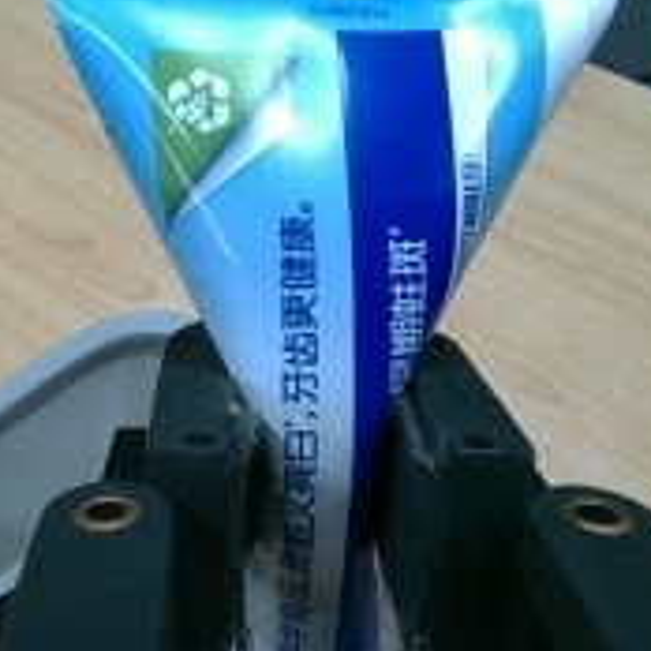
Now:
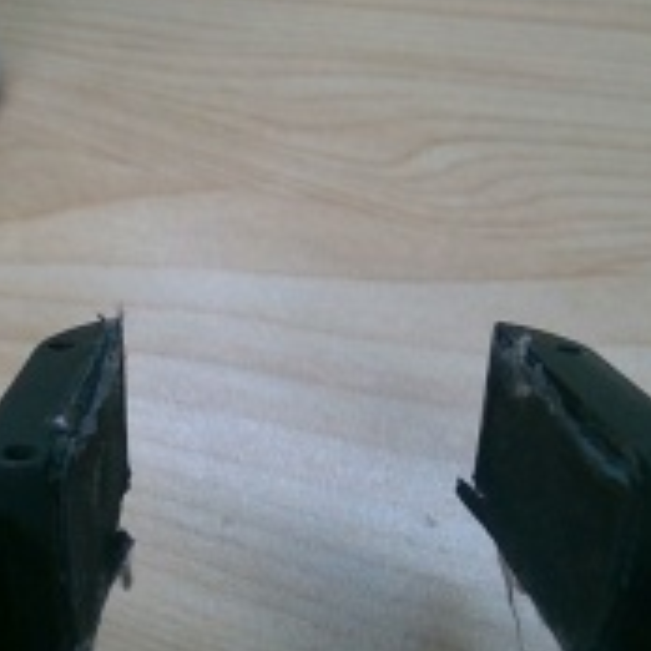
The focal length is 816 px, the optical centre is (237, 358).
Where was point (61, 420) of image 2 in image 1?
on the gripper
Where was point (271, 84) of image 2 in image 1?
out of view
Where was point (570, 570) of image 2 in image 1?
on the gripper
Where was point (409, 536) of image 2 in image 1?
out of view
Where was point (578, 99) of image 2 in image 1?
out of view
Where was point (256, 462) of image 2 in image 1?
out of view
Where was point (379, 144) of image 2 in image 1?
out of view
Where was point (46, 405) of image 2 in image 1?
on the gripper
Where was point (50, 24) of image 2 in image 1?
out of view
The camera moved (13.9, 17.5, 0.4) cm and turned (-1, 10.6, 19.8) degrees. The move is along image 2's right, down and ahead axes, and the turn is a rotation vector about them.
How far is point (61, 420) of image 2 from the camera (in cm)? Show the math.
Same point in image 1: it moves with the camera, so can't triangulate
Depth by eye ≈ 8.1 cm
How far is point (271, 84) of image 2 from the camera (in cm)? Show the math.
Same point in image 1: out of view, so can't triangulate
Depth by eye ≈ 19.5 cm
